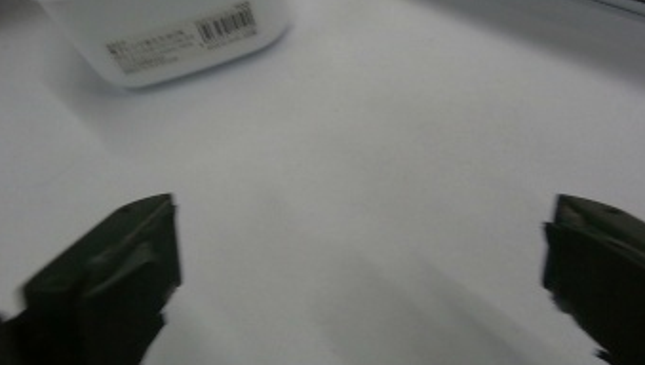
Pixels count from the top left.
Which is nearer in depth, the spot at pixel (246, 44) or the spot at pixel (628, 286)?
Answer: The spot at pixel (628, 286)
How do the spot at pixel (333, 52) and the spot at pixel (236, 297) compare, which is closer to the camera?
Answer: The spot at pixel (236, 297)
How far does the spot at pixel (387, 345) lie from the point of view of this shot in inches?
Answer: About 5.0 inches
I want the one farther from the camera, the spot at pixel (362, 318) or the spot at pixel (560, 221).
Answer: The spot at pixel (362, 318)
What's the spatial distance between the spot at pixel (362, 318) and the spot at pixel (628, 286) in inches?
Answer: About 3.2 inches
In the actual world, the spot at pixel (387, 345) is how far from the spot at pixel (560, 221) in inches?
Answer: About 2.7 inches
